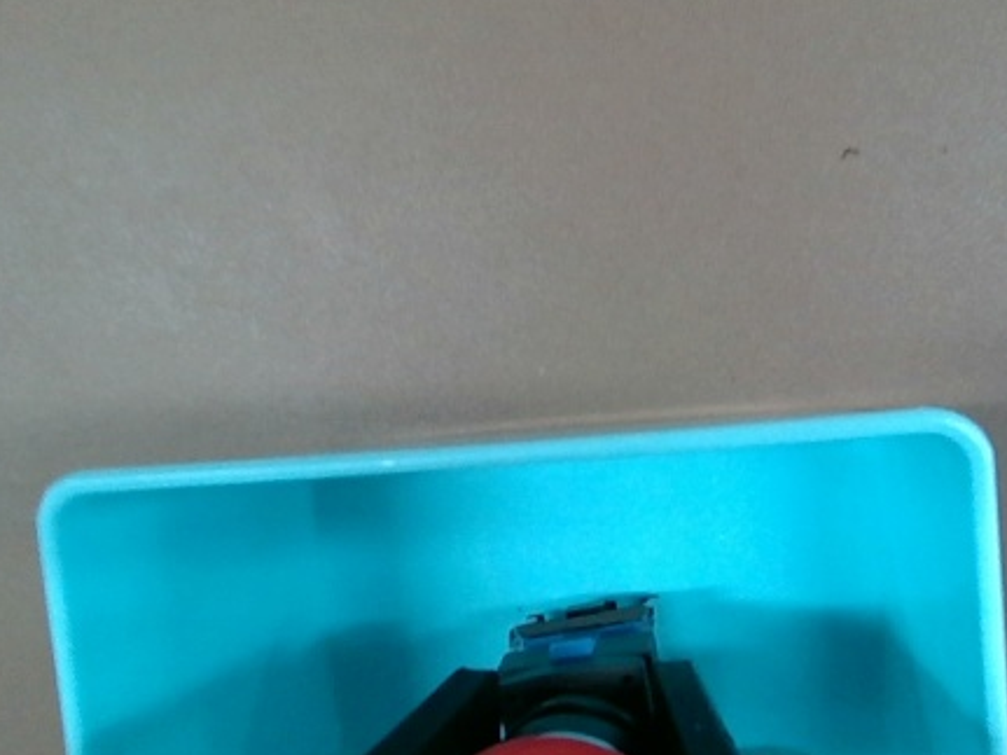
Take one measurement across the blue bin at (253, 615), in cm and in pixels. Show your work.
Physical size ≈ 14.1 cm
Edges: (58, 665), (1000, 605)
Apparent size = √((1000 - 58)² + (665 - 605)²) = 944 px
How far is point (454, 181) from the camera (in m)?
0.199
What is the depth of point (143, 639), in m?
0.150
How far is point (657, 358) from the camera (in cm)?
19.5
